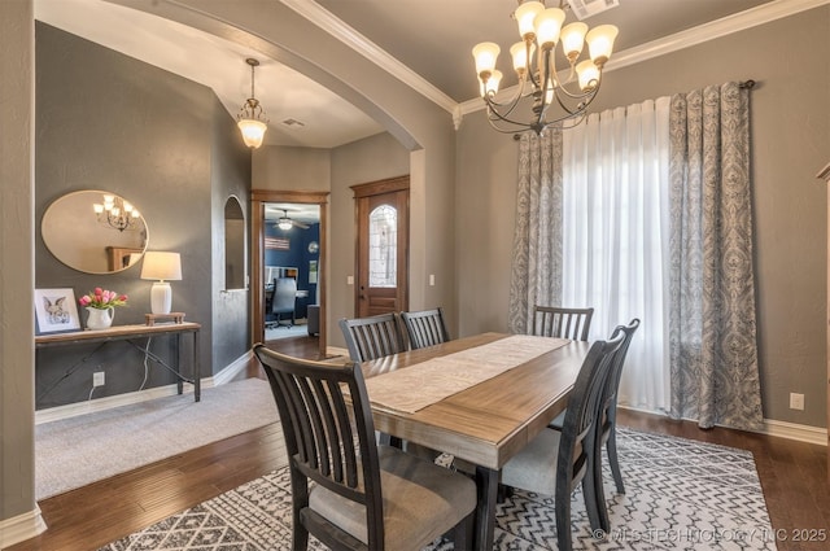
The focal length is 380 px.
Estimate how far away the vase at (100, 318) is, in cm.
302.3
